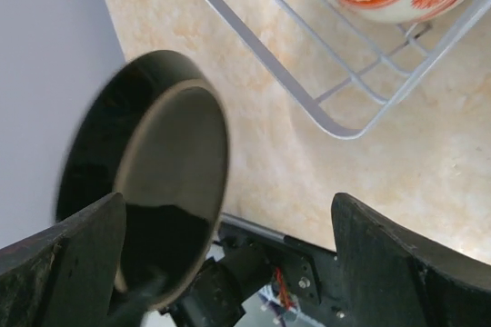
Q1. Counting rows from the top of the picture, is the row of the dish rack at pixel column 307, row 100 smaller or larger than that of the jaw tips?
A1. The row number is smaller for the dish rack at pixel column 307, row 100.

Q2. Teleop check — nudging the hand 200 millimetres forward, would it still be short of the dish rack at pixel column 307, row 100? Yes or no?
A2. no

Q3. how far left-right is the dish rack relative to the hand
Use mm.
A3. Seen from the wrist camera, the dish rack is offset from the fingertips by 42 millimetres right.

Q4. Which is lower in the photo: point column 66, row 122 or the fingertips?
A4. In the photo, the fingertips appear lower than point column 66, row 122.

